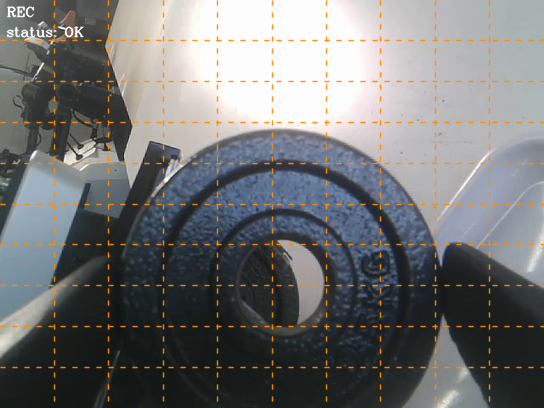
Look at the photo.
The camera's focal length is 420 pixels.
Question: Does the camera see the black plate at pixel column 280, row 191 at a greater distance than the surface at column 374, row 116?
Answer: no

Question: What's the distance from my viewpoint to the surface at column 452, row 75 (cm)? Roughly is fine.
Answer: about 22cm

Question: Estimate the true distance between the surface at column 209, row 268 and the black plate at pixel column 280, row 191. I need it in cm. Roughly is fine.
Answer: about 2cm

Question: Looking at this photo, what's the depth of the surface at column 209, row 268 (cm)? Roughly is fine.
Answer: about 9cm

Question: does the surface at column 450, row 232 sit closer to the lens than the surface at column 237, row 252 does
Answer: no

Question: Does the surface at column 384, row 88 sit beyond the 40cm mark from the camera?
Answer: no

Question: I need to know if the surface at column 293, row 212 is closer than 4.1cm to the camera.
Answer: no

